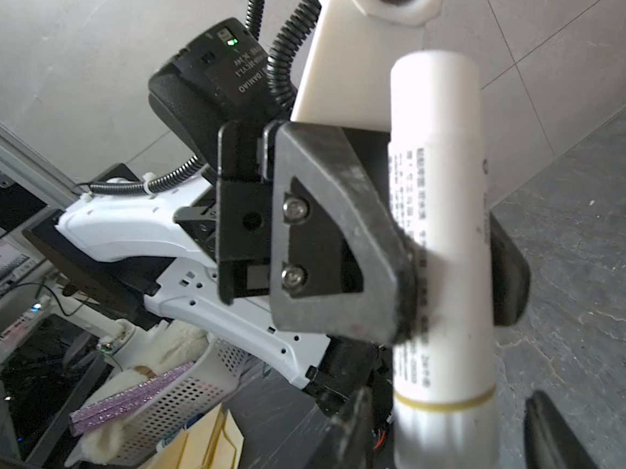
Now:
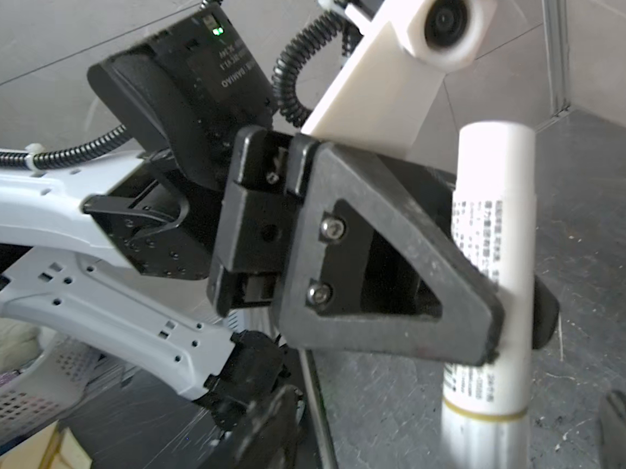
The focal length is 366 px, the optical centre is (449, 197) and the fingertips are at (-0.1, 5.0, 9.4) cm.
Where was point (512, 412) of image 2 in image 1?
[459, 400]
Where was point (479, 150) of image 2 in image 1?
[406, 93]
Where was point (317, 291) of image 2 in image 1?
[289, 274]
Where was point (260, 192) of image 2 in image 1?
[236, 182]
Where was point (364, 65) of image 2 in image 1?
[326, 37]
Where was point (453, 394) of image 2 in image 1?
[398, 381]
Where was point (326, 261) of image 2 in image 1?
[292, 243]
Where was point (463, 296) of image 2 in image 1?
[374, 261]
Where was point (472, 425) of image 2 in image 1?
[419, 417]
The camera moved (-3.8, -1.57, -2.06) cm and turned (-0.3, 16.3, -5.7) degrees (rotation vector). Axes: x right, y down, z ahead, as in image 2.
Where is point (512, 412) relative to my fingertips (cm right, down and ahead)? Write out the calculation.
Same point in image 1: (459, 400)
Lens distortion: small
Corrected for the turn = (459, 400) rotated by (0.3, -16.3, 5.7) degrees = (332, 401)
Disparity in x = 332 - 512 = -180 px
Pixels from centre = 332 - 449 = -117 px
Depth = (focal length * move right - pixels from centre * move ahead) / disparity = (366 * (-3.8) - (-117) * (-2.06)) / (-180) = (-1390.8 - 241.02) / (-180) = -1631.82 / (-180) = 9.1 cm
Right of the camera ~ 1.6 cm
Down from the camera ~ 5.0 cm
Offset = (right, down, depth) - fingertips = (1.6, 5.0, 9.1) - (-0.1, 5.0, 9.4) = (1.7, 0.0, -0.3) cm
Between the fingers? yes
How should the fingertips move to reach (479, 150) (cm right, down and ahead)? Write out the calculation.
Same point in image 1: (406, 93)
Lens distortion: small
Corrected for the turn = (406, 93) rotated by (0.3, -16.3, 5.7) degrees = (306, 74)
Disparity in x = 306 - 479 = -173 px
Pixels from centre = 306 - 449 = -143 px
Depth = (focal length * move right - pixels from centre * move ahead) / disparity = (366 * (-3.8) - (-143) * (-2.06)) / (-173) = (-1390.8 - 294.58) / (-173) = -1685.38 / (-173) = 9.7 cm
Right of the camera = (x - centre x) * depth / focal length = (479 - 449) * 9.7 / 366 = 0.8 cm
Down from the camera = (y - centre y) * depth / focal length = (150 - 197) * 9.7 / 366 = -1.2 cm
Offset = (right, down, depth) - fingertips = (0.8, -1.2, 9.7) - (-0.1, 5.0, 9.4) = (0.9, -6.2, 0.3) cm
Between the fingers? no
